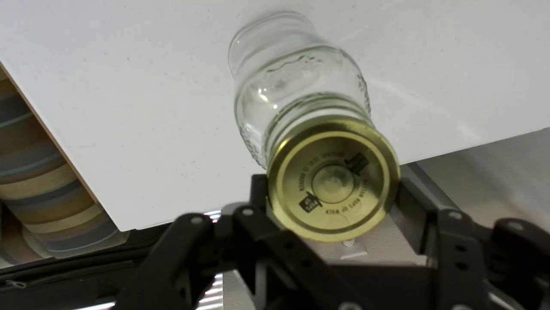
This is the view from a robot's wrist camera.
Estimate the lid located at (339, 215)'s real width, not how big it looks in the image. Measure in centimeters. 6
